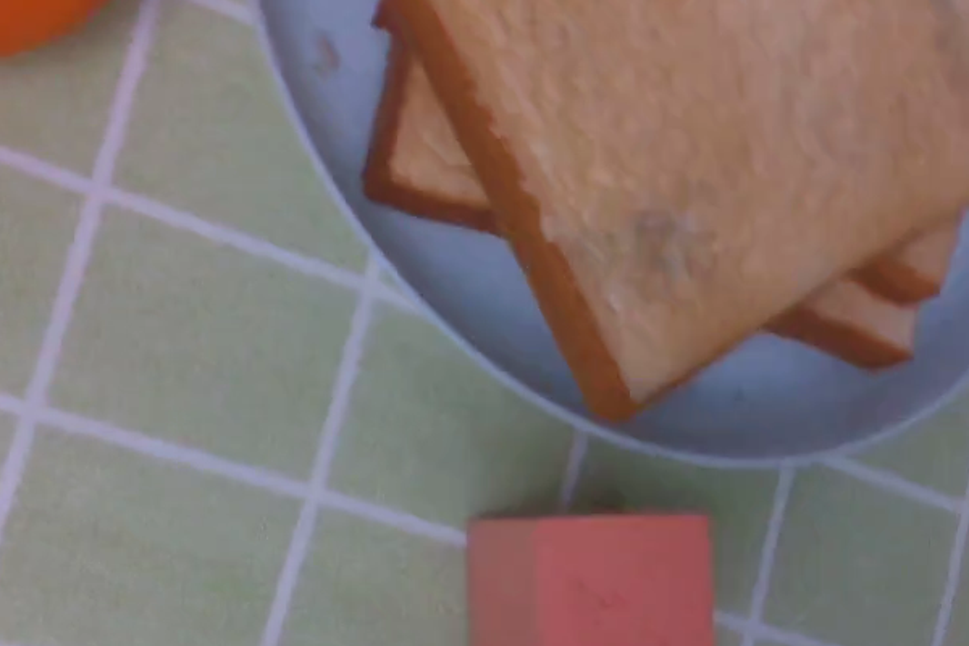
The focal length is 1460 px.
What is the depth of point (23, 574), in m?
0.24
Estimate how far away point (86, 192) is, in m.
0.24
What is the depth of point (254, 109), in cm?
25.9
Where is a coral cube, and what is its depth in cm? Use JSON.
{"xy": [590, 587], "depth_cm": 24.7}
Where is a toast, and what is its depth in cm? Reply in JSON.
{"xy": [748, 86], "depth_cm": 24.4}
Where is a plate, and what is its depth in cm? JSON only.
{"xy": [777, 404], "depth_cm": 30.0}
